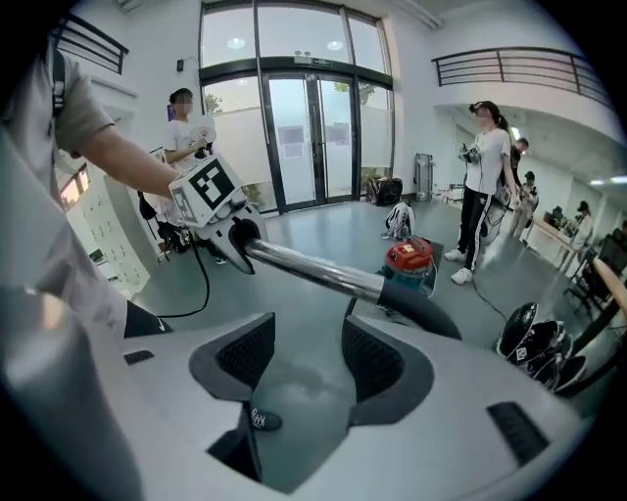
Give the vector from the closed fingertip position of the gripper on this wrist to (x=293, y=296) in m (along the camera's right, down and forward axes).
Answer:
(-0.115, 0.356, 1.021)

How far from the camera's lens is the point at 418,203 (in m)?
2.88

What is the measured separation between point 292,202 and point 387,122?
2.66 metres

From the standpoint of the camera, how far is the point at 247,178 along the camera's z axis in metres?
2.30

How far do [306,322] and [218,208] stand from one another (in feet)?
3.12

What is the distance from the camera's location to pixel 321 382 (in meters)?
0.61

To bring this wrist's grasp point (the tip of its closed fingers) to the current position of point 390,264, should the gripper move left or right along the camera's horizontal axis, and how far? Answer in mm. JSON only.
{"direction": "right", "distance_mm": 512}

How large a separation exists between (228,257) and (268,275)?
3.929ft

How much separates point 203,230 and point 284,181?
2604mm

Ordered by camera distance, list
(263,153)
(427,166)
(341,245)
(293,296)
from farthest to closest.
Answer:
(427,166) > (263,153) > (341,245) > (293,296)

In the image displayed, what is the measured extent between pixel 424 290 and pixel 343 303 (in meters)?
0.62

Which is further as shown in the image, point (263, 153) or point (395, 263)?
point (263, 153)

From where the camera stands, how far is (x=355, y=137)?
94.00 inches

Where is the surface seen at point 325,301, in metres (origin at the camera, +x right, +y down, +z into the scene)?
(0.126, 0.425, 1.064)

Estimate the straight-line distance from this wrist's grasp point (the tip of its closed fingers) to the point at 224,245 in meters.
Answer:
0.18

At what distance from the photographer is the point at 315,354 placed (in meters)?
0.74

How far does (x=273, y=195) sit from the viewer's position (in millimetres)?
2577

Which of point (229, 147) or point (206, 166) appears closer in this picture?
point (206, 166)

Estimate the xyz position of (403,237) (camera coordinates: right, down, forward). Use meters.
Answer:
(1.162, -0.100, 1.642)

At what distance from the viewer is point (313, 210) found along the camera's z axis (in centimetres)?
275.4

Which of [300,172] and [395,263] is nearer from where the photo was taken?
[395,263]

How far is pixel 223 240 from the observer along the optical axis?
21.7cm

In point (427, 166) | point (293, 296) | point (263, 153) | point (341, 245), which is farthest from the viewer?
point (427, 166)

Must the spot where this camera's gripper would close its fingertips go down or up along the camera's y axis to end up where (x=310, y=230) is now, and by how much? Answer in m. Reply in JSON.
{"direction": "up", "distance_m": 0.266}

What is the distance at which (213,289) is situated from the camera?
125.1 centimetres

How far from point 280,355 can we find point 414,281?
0.92 meters

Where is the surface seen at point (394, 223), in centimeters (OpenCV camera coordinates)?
(107.1, -27.4, 169.4)
